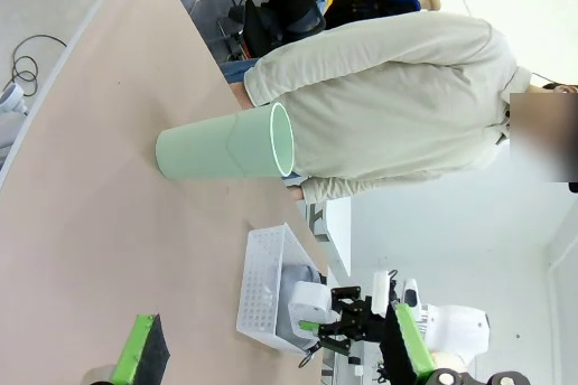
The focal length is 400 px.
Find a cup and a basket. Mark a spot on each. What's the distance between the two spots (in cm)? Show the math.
Cup: pixel (221, 149), depth ~ 45.7 cm
Basket: pixel (264, 290), depth ~ 69.2 cm
Offset in the image plane ~ 21.8 cm
Depth offset = 69.2 - 45.7 = 23.5 cm
Total distance = sqrt(offset in the image plane**2 + depth offset**2) = sqrt(21.8**2 + 23.5**2) = 32.1 cm
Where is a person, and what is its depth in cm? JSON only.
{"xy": [388, 111], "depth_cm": 83.6}
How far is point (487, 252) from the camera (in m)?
3.110
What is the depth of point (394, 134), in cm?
86.7
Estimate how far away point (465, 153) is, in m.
0.892
